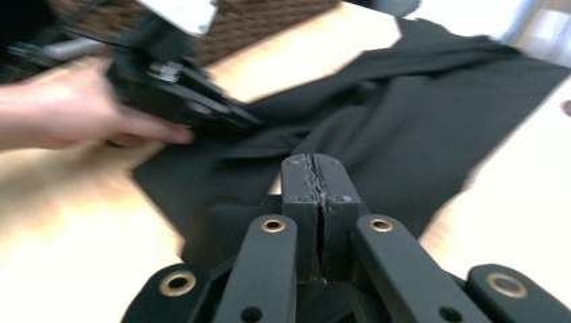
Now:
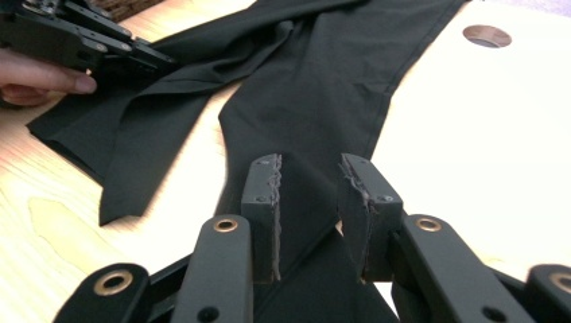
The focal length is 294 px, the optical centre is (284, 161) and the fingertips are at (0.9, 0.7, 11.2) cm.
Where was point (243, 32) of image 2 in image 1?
[325, 98]
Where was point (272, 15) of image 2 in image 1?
[356, 80]
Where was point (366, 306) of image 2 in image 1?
out of view
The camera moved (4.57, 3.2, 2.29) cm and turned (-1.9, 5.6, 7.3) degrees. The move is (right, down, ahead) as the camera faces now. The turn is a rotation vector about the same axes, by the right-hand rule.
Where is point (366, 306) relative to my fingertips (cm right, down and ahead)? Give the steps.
In image 1: out of view, so can't triangulate
Depth: about 15.9 cm
Right of the camera = (x - centre x) * depth / focal length = (366 - 284) * 15.9 / 294 = 4.4 cm
Down from the camera = (y - centre y) * depth / focal length = (306 - 161) * 15.9 / 294 = 7.8 cm
From the fingertips = (right, down, depth) - fingertips = (4.4, 7.8, 15.9) - (0.9, 0.7, 11.2) = (3.5, 7.1, 4.7) cm
Between the fingers? no
